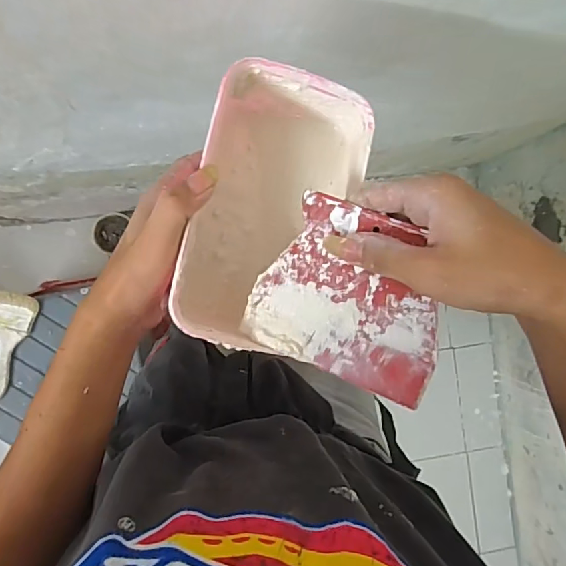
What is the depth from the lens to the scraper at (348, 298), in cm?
31.4
